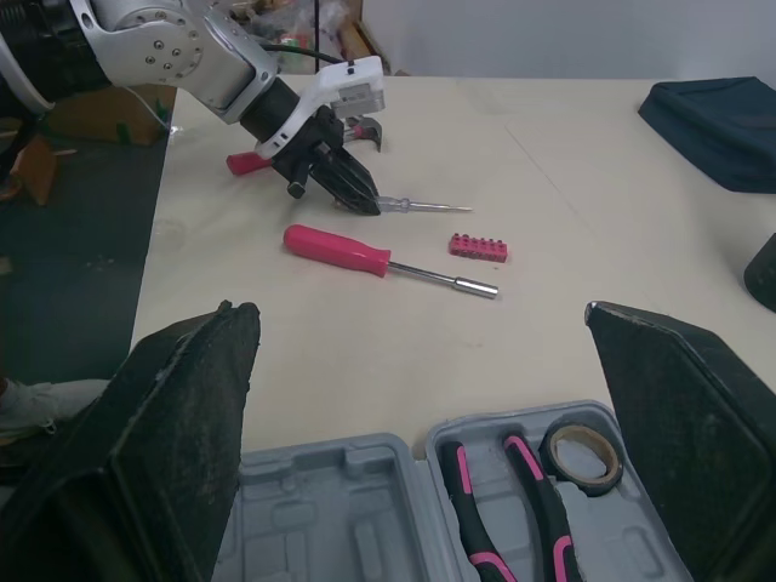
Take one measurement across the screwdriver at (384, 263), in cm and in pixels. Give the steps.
Real size: about 16.7 cm
Endpoints: (284, 236), (497, 294)
Size in the image = sqrt((497 - 284)^2 + (294 - 236)^2) = 221 px
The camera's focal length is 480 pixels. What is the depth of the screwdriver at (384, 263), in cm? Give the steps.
Depth = focal length * real size / size in the image = 480 * 16.7 / 221 = 36.3 cm
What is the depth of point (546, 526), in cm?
23.4
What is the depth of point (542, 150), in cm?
54.6
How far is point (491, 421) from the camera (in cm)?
27.1
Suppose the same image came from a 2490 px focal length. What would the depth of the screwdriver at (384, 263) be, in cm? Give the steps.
Depth = focal length * real size / size in the image = 2490 * 16.7 / 221 = 188.2 cm
